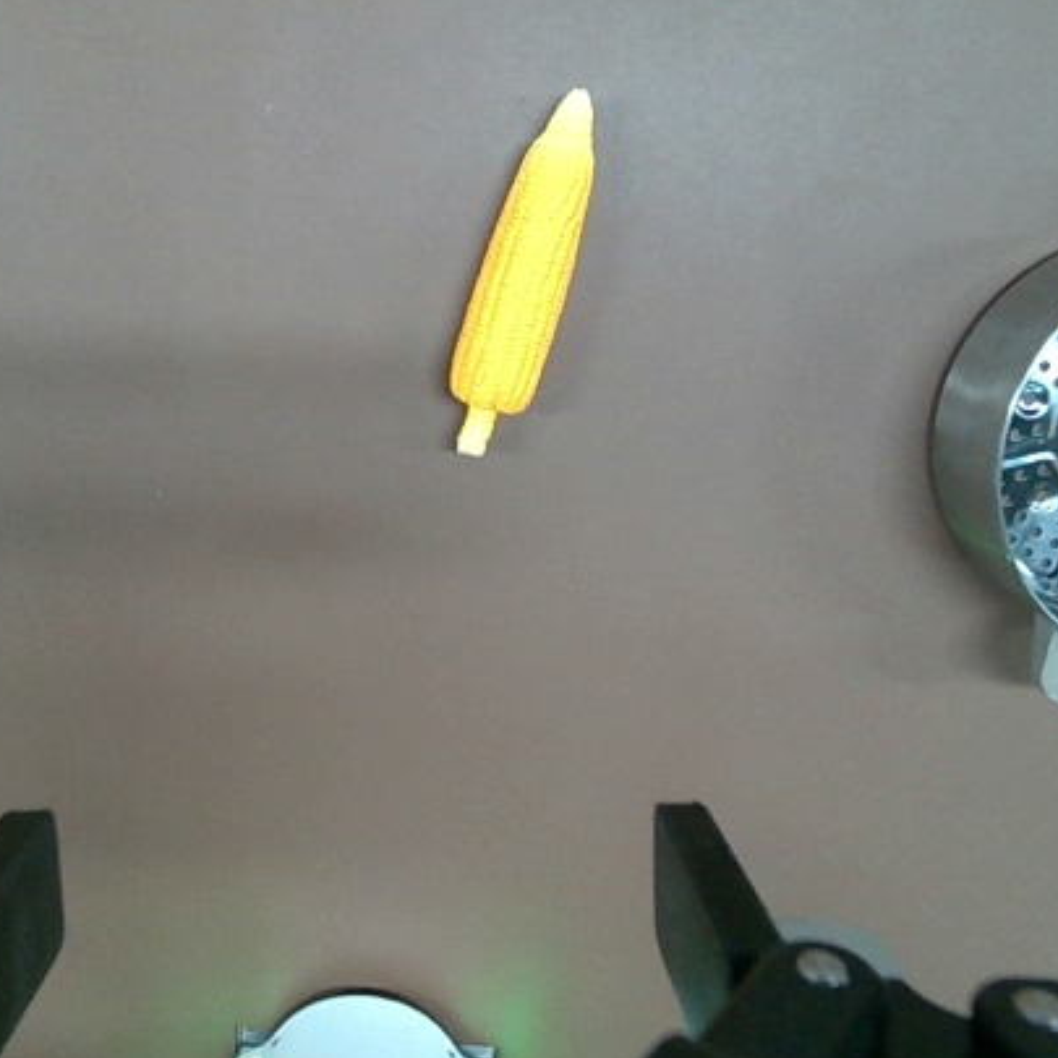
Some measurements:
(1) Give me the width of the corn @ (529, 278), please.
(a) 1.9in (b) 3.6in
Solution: a
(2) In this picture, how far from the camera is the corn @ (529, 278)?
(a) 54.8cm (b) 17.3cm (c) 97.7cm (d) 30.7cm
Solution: a
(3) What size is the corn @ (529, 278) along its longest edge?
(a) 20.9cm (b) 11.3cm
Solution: a
